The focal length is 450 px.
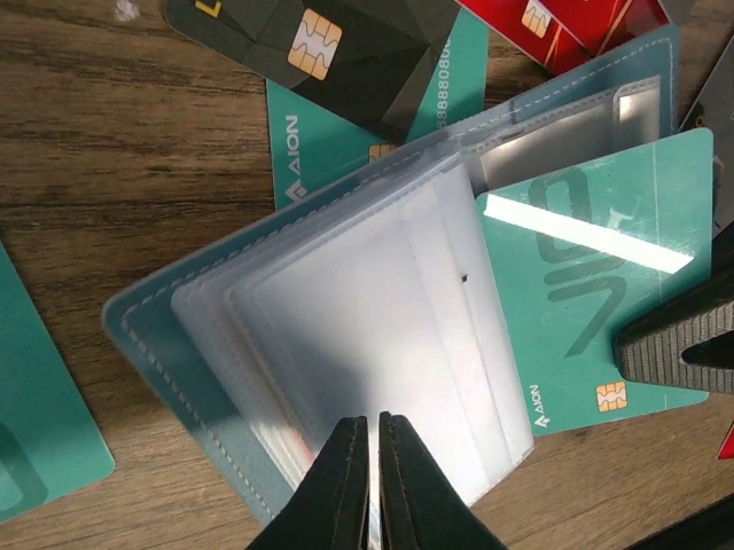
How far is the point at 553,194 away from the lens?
0.106 m

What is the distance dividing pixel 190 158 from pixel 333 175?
0.030 meters

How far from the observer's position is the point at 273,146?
93mm

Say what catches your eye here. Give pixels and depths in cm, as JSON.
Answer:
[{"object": "black card", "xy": [344, 46], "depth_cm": 9.2}, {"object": "teal-green card", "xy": [596, 287], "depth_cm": 11.8}]

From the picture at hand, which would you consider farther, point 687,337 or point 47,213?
point 687,337

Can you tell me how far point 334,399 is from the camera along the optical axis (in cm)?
9.6

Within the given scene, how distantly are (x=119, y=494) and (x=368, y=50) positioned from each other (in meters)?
0.115

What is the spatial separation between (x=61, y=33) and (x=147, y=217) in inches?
1.29

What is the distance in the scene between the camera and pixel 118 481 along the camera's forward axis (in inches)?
4.02

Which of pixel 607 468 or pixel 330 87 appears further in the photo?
pixel 607 468

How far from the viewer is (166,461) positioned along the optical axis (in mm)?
106

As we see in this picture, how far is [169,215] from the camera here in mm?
90

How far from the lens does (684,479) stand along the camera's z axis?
232 mm

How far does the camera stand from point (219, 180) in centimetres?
9.2

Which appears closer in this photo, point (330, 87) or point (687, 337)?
point (330, 87)

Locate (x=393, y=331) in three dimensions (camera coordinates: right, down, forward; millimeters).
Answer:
(5, 11, 98)

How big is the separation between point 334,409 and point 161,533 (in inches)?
2.31

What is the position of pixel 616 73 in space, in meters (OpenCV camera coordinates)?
(0.061, -0.052, 0.112)
